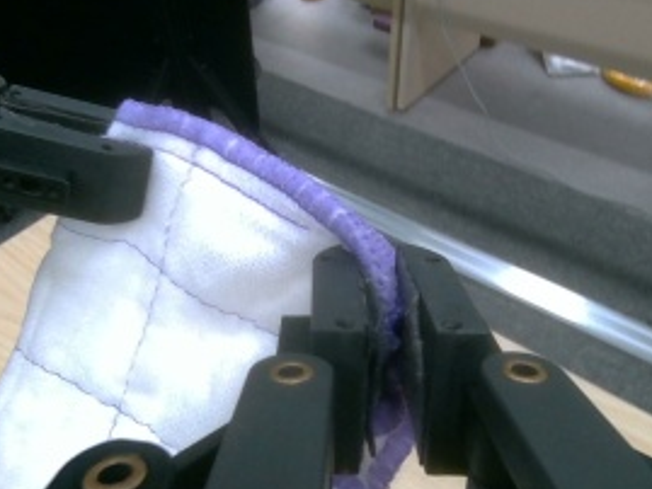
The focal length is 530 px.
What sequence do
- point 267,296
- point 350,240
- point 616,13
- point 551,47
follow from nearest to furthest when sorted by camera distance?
1. point 350,240
2. point 267,296
3. point 616,13
4. point 551,47

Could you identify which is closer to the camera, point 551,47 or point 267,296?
point 267,296

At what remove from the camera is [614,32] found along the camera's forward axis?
4.025 feet

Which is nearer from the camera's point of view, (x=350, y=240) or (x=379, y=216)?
(x=350, y=240)

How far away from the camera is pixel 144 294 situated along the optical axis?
141 mm

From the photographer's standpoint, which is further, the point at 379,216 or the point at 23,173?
the point at 379,216

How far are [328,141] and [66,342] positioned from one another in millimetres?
1534

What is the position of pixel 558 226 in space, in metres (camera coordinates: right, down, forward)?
(0.596, -0.046, 1.346)

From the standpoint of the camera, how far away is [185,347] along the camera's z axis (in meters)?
0.13

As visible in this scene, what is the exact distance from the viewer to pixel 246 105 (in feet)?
4.94

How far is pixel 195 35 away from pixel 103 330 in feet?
4.63

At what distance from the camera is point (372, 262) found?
0.321 ft

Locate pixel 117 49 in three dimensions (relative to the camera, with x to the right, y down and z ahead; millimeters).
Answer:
(-520, -487, 1317)

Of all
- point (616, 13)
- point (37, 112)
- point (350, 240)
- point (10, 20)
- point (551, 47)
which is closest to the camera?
point (350, 240)

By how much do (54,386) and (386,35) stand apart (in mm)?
2163

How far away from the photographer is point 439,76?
181.3cm

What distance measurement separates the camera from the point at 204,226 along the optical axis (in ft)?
0.43

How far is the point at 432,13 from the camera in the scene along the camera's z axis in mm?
1504

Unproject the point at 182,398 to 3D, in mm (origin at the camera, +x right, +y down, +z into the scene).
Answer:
(-35, 38, 129)

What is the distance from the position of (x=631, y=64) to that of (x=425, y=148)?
1.847ft

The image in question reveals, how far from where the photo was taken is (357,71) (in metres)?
1.92

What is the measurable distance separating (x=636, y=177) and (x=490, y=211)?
444 millimetres

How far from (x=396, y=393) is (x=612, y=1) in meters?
1.39
